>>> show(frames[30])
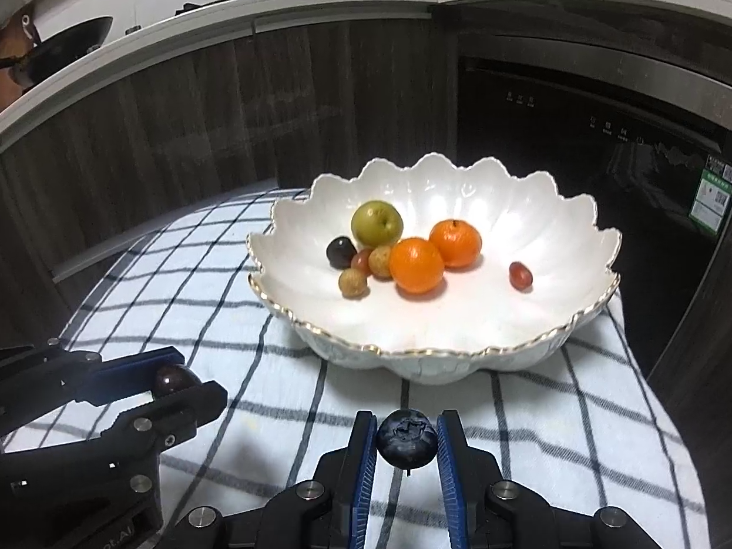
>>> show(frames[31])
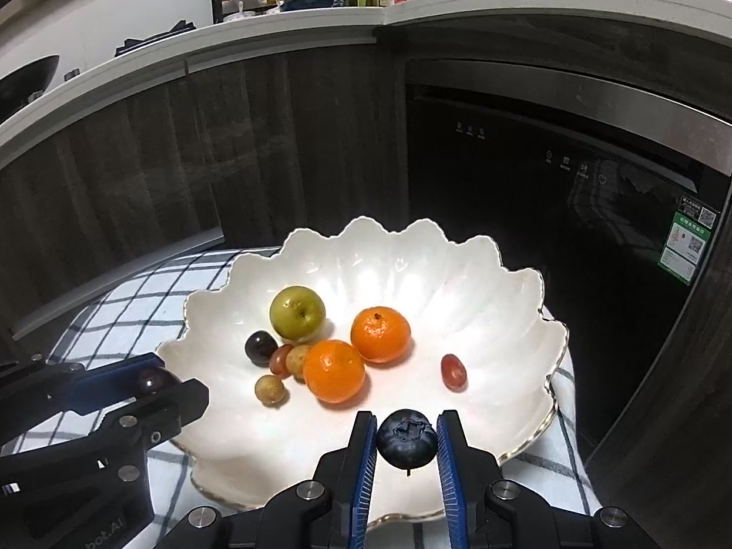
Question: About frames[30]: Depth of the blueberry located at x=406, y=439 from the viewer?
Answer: Around 114 millimeters.

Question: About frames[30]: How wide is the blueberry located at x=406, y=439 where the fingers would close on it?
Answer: Around 21 millimeters.

